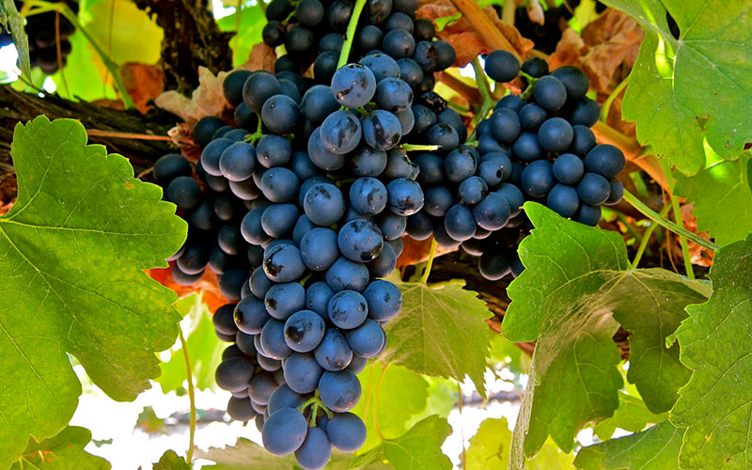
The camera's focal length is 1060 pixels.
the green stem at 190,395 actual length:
55 mm
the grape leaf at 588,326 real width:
81 mm
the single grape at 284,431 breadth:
15 mm
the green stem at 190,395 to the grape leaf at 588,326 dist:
165 mm
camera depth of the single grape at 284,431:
323 mm
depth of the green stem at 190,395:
436 mm
